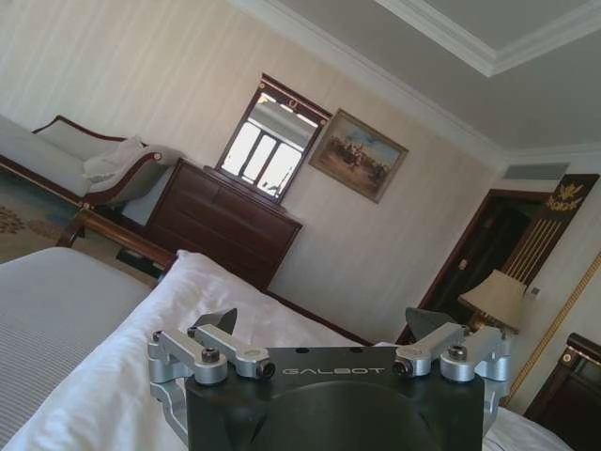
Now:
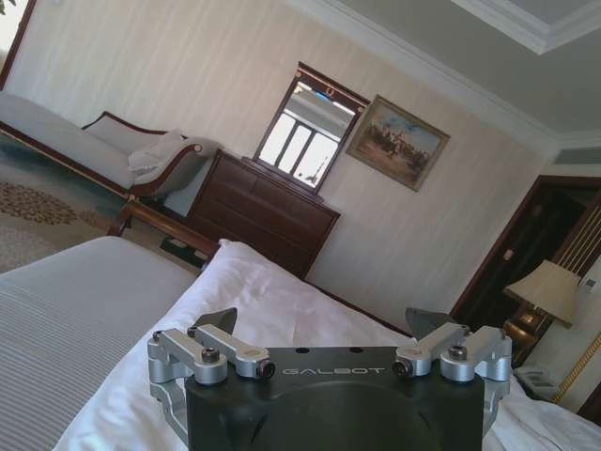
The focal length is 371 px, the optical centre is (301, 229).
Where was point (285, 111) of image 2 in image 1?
[250, 120]
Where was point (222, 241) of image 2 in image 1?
[180, 253]
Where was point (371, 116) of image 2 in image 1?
[333, 128]
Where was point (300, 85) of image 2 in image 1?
[263, 95]
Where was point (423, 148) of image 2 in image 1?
[383, 161]
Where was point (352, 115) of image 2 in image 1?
[315, 127]
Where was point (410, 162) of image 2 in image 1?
[371, 174]
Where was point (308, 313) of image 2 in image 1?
[266, 325]
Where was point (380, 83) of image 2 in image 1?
[342, 97]
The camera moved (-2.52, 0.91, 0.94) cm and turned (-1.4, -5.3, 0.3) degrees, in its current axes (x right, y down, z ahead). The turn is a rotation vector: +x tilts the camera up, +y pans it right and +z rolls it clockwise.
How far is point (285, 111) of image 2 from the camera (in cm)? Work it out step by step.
In image 1: (250, 120)
Lens distortion: small
Corrected for the turn = (250, 120) rotated by (1.4, 5.3, -0.3) degrees = (284, 111)
Disparity in x = 284 − 285 = -1 px, too small to triangulate
Estimated depth ≈ 338.8 cm
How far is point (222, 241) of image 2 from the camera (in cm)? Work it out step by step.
In image 1: (180, 253)
Lens distortion: small
Corrected for the turn = (180, 253) rotated by (1.4, 5.3, -0.3) degrees = (217, 244)
Disparity in x = 217 − 222 = -5 px, too small to triangulate
Estimated depth ≈ 174.9 cm
